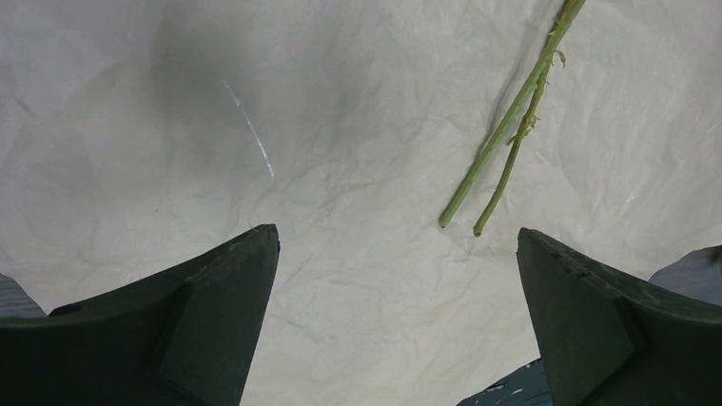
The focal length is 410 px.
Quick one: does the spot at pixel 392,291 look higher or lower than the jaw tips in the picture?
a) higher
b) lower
b) lower

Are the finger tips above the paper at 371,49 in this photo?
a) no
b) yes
a) no

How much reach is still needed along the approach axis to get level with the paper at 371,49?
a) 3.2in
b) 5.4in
a) 3.2in

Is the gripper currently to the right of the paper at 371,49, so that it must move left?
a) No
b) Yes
b) Yes

